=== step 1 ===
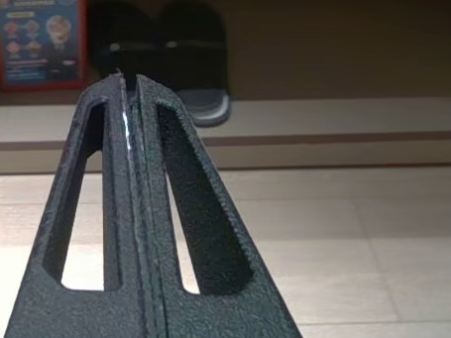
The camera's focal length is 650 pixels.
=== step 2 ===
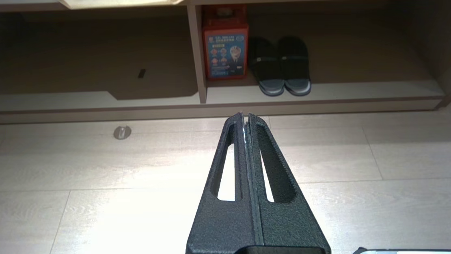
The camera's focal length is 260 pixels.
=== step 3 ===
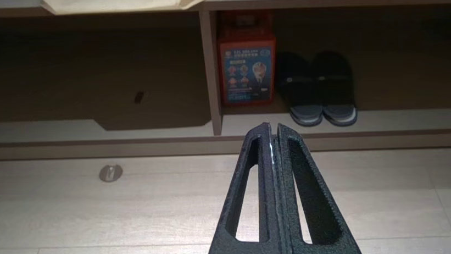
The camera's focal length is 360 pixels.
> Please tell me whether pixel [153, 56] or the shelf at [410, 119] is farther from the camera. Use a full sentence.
Given pixel [153, 56] and the shelf at [410, 119], the farther one from the lens is pixel [153, 56].
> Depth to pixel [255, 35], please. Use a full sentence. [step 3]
The depth at pixel [255, 35] is 841 mm.
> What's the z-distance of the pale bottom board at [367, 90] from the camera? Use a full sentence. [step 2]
The pale bottom board at [367, 90] appears at a camera distance of 871 mm.
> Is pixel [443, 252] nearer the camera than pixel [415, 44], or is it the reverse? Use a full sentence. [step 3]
For pixel [443, 252] versus pixel [415, 44], closer to the camera is pixel [443, 252].
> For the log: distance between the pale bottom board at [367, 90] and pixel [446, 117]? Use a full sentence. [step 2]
The pale bottom board at [367, 90] and pixel [446, 117] sit about 292 mm from each other.
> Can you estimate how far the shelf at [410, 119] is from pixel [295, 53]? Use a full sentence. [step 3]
The distance separating pixel [295, 53] and the shelf at [410, 119] is roughly 370 mm.
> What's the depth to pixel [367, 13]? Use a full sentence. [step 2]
Pixel [367, 13] appears at a camera distance of 1102 mm.
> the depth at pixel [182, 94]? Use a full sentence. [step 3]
Pixel [182, 94] is at a depth of 995 mm.
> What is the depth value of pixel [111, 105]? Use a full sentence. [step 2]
The distance from the camera to pixel [111, 105] is 854 mm.
